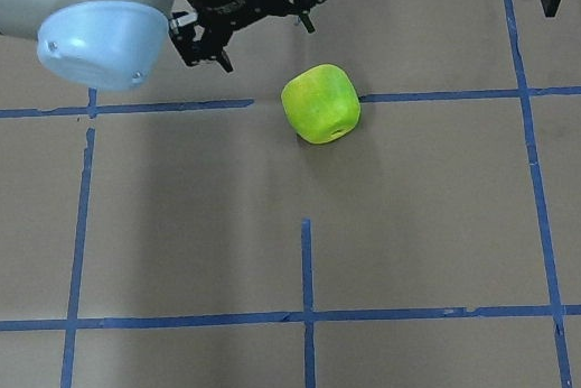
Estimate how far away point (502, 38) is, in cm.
90.3
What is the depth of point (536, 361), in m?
0.757
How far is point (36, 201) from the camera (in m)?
0.856
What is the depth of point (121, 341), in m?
0.783
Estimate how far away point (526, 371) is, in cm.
75.3
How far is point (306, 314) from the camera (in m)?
0.787
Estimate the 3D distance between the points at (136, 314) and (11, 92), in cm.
30.3
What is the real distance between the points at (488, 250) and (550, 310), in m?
0.081
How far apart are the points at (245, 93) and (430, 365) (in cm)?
35.3
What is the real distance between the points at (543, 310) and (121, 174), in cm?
46.5
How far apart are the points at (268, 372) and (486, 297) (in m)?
0.230
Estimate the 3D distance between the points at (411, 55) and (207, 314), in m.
0.367
